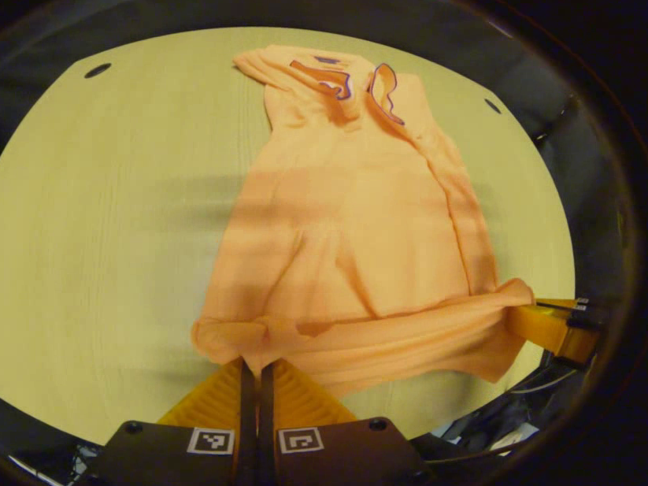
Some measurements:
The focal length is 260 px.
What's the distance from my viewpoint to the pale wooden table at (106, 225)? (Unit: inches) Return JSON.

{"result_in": 7}

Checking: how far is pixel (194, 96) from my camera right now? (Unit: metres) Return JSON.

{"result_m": 0.26}

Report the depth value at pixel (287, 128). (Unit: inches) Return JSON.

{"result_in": 10}

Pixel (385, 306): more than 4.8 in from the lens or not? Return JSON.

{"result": true}

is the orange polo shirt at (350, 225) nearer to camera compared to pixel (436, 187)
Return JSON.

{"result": true}

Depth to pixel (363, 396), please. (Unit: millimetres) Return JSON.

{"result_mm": 197}

